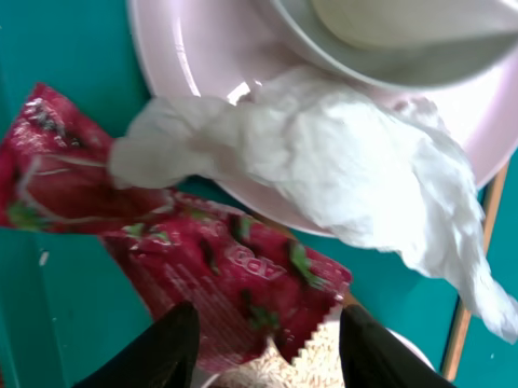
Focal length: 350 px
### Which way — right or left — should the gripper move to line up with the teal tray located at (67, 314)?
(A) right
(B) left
B

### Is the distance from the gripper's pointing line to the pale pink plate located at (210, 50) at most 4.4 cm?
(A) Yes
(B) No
B

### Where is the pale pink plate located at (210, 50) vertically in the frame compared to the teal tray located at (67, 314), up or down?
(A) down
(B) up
B

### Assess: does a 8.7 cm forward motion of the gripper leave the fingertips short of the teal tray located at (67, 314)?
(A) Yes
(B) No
B

